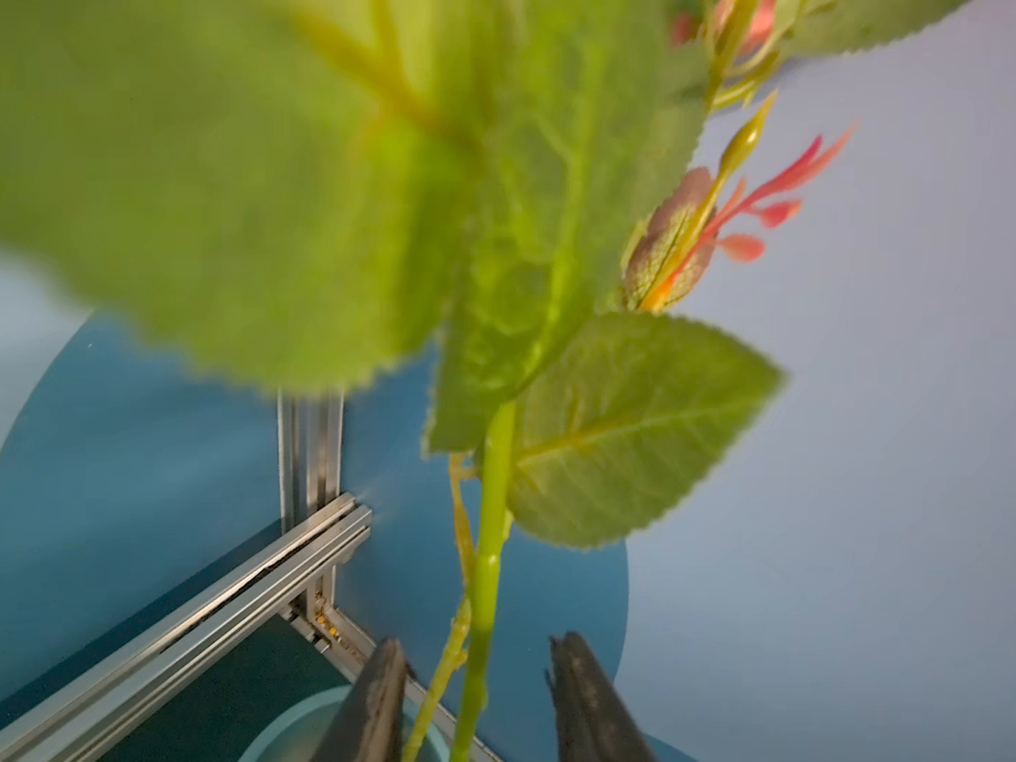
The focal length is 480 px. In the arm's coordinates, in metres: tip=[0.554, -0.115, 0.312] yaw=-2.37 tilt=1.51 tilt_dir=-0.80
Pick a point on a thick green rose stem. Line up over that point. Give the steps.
Thick green rose stem: pixel (486, 576)
Spot straight below the gripper: (494, 675)
Gap right in the image ≈ -0.005 m
Gap up in the image ≈ 0.002 m
Image right, in the arm's axes = (cos(yaw), sin(yaw)) = (cos(-2.37), sin(-2.37)) = (-0.717, -0.697)
Image up, in the arm's axes = (-sin(yaw), cos(yaw)) = (0.697, -0.717)
Move = gap right × image right + gap up × image up = -0.005 × (-0.717, -0.697) + 0.002 × (0.697, -0.717) = (0.005, 0.002) m
Goal = tip + move = (0.554, -0.115) + (0.005, 0.002) = (0.559, -0.113) m
Distance to move = √(0.005² + 0.002²) = 0.005 m
Lined up already (within 0.02 m)? 0.005 < 0.02, so yes
